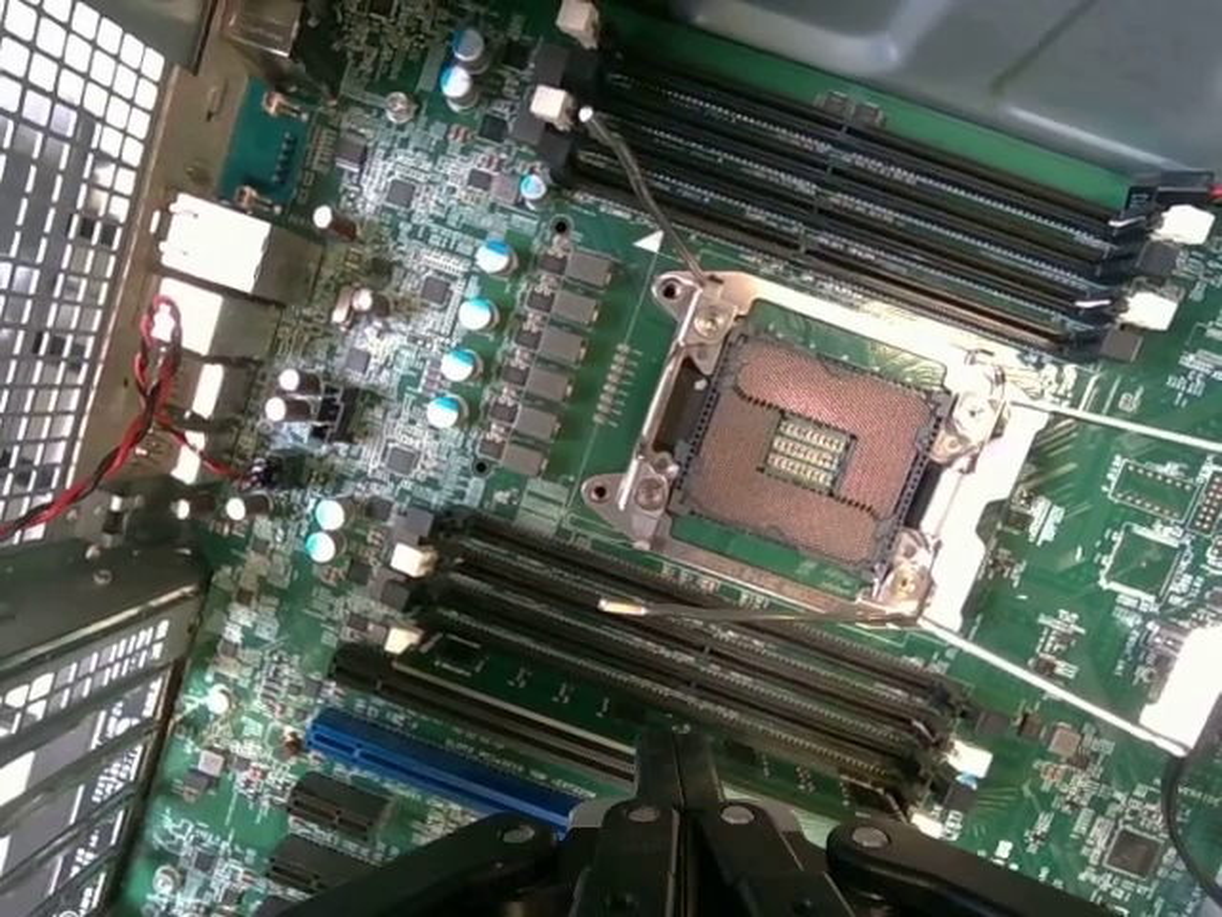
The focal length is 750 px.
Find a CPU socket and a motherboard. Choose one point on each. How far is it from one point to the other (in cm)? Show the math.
CPU socket: pixel (795, 447), depth ≈ 19.7 cm
Motherboard: pixel (913, 430), depth ≈ 19.3 cm
Difference across the image ≈ 3.0 cm
Depth difference = 19.7 − 19.3 = 0.4 cm
Straight-line distance = √(difference across the image² + depth difference²) = √(3.0² + 0.4²) = 3.0 cm
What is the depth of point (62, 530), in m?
0.177
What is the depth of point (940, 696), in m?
0.192
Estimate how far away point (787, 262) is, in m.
0.193
